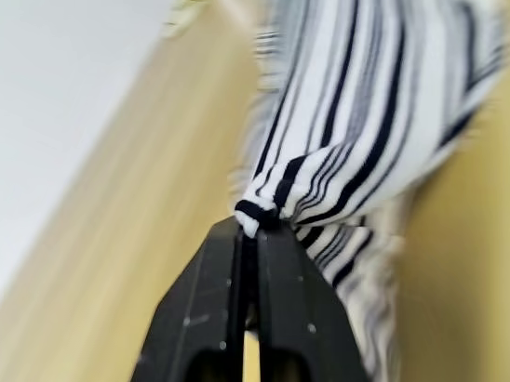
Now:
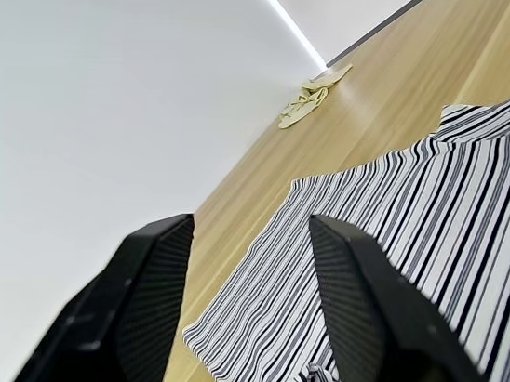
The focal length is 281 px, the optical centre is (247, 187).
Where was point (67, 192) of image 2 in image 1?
out of view
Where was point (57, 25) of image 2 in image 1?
out of view
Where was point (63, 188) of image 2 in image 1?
out of view
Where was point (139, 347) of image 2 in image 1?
on the gripper
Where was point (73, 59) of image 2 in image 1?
out of view
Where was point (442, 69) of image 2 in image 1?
out of view
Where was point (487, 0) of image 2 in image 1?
out of view
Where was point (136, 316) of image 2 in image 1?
on the gripper
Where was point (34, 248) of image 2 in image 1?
out of view
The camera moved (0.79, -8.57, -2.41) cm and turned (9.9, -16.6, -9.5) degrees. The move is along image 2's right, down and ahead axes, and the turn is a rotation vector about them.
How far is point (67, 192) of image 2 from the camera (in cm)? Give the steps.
Same point in image 1: out of view, so can't triangulate
Depth ≈ 64.1 cm
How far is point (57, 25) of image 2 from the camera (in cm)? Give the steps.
Same point in image 1: out of view, so can't triangulate
Depth ≈ 64.0 cm
